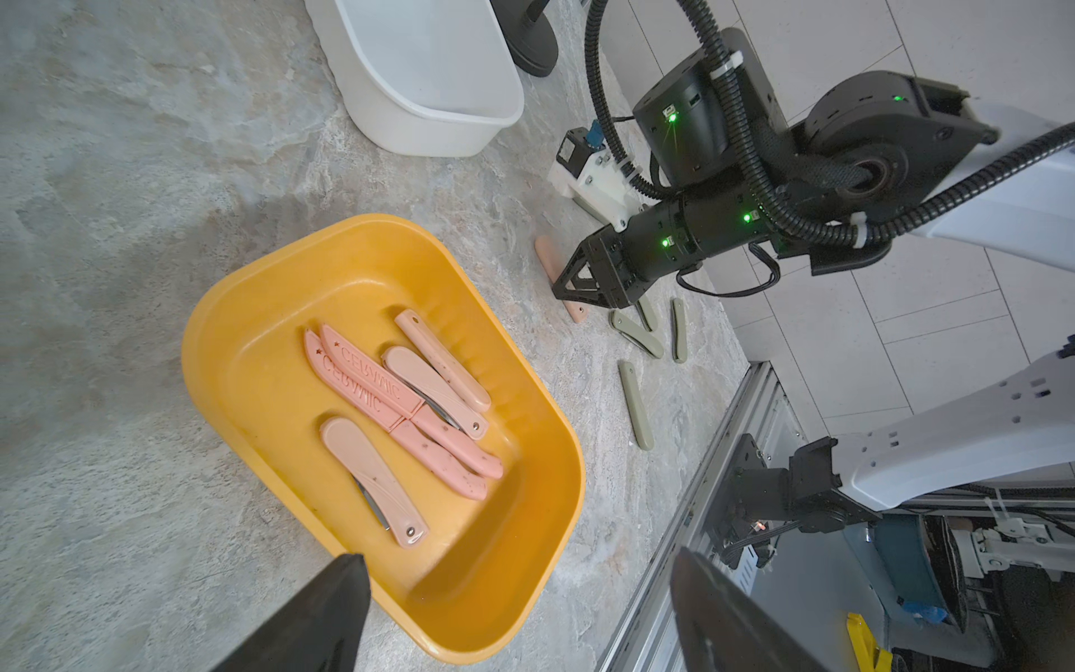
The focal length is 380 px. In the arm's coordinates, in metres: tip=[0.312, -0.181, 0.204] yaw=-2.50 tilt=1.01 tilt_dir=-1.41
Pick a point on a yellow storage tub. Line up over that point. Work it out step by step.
Yellow storage tub: at (457, 589)
Going straight down, the gripper lands at: (348, 529)
Error right in the picture ~ 0.076 m
Error up in the picture ~ -0.038 m
Picture right, in the arm's axes = (cos(yaw), sin(yaw)) = (cos(-2.50), sin(-2.50)) = (-0.801, -0.598)
Picture up, in the arm's axes = (-sin(yaw), cos(yaw)) = (0.598, -0.801)
Move = error right * picture right + error up * picture up = 0.076 * (-0.801, -0.598) + (-0.038) * (0.598, -0.801) = (-0.084, -0.015) m
Goal = tip + move = (0.312, -0.181) + (-0.084, -0.015) = (0.228, -0.196) m
Length of the move = sqrt((-0.084)**2 + (-0.015)**2) = 0.085 m
Lined up before the move (within 0.02 m)? 0.085 >= 0.02, so no
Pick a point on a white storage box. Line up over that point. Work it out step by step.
White storage box: at (420, 59)
Going straight down, the gripper lands at: (348, 529)
Error right in the picture ~ 0.000 m
Error up in the picture ~ 0.396 m
Picture right, in the arm's axes = (cos(yaw), sin(yaw)) = (cos(-2.50), sin(-2.50)) = (-0.801, -0.598)
Picture up, in the arm's axes = (-sin(yaw), cos(yaw)) = (0.598, -0.801)
Move = error right * picture right + error up * picture up = 0.000 * (-0.801, -0.598) + 0.396 * (0.598, -0.801) = (0.237, -0.317) m
Goal = tip + move = (0.312, -0.181) + (0.237, -0.317) = (0.549, -0.498) m
Length of the move = sqrt(0.237**2 + (-0.317)**2) = 0.396 m
Lined up before the move (within 0.02 m)? 0.396 >= 0.02, so no
